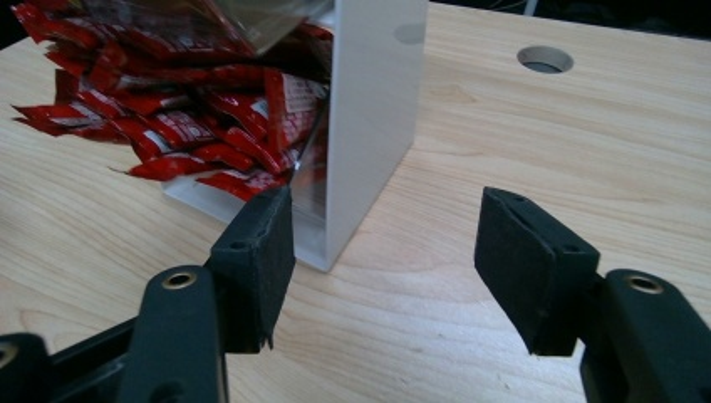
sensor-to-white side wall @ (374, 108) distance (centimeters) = 19
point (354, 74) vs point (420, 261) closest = point (354, 74)
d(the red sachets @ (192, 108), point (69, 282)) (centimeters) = 15
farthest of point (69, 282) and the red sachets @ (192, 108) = point (69, 282)
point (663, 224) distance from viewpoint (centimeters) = 22
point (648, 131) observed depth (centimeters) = 27
